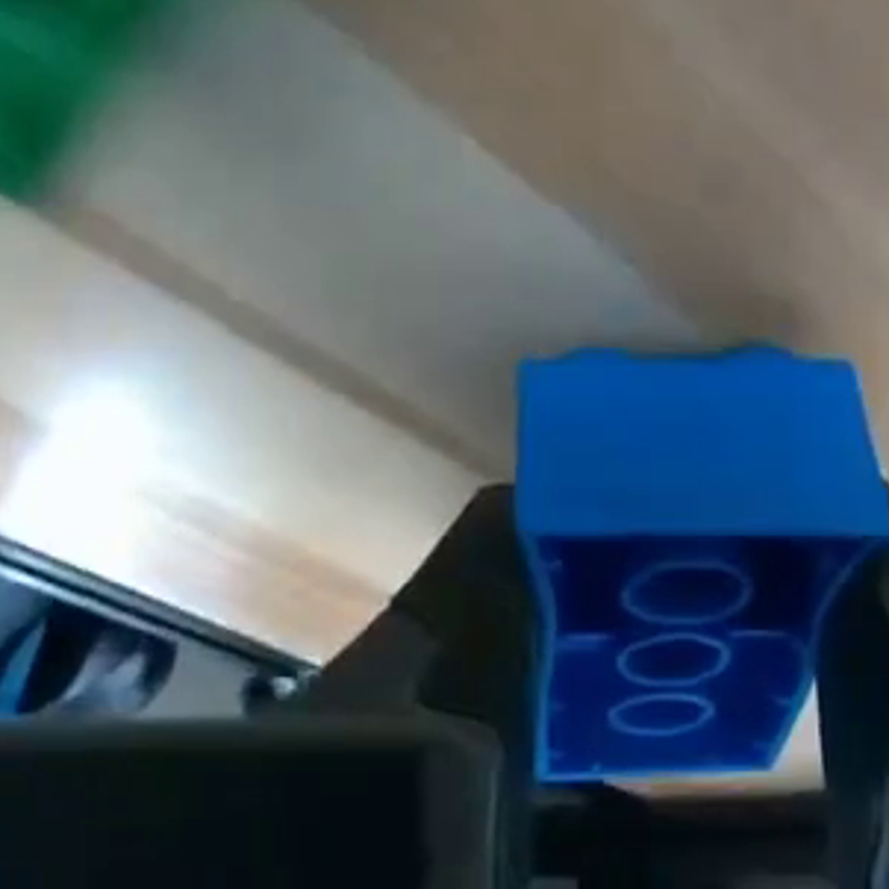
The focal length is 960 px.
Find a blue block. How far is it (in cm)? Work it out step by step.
Position in the image: (702, 496)
Edge pixels: (531, 568), (881, 549)
Size in the image = √((881 − 531)² + (568 − 549)²) = 351 px
Physical size ≈ 3.0 cm
Distance from the camera = focal length × physical size / size in the image = 960 × 3.0 / 351 = 8.2 cm
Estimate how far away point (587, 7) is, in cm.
6.7
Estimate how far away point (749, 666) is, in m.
0.086
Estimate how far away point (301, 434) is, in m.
0.120
